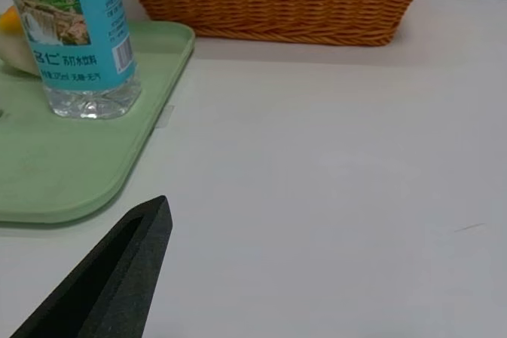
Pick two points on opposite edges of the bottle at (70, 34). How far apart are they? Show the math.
Real size ≈ 6.0 cm
Edges: (29, 43), (126, 22)
Apparent size = √((126 - 29)² + (43 - 22)²) = 99 px
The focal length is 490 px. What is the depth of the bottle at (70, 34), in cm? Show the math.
Distance from the camera = focal length · real size / apparent size = 490 · 6.0 / 99 = 29.7 cm
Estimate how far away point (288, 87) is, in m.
0.388
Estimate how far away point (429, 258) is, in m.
0.253
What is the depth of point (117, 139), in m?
0.320
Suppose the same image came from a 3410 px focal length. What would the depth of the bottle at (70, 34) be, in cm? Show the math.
Distance from the camera = focal length · real size / apparent size = 3410 · 6.0 / 99 = 206.7 cm
